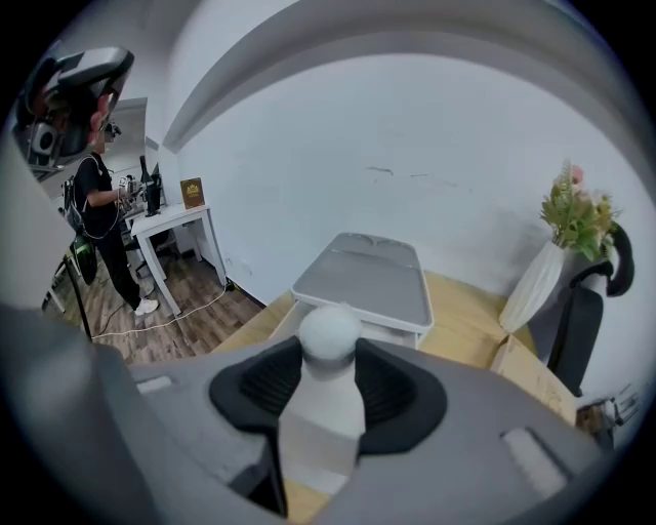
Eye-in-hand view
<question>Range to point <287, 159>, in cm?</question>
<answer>51.9 cm.</answer>
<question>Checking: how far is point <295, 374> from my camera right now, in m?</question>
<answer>0.086 m.</answer>
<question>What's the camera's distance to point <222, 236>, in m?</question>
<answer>1.036 m.</answer>
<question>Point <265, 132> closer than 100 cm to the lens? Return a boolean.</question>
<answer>True</answer>
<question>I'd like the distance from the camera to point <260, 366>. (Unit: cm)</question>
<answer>6.3 cm.</answer>
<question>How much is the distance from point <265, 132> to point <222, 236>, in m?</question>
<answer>0.829 m.</answer>
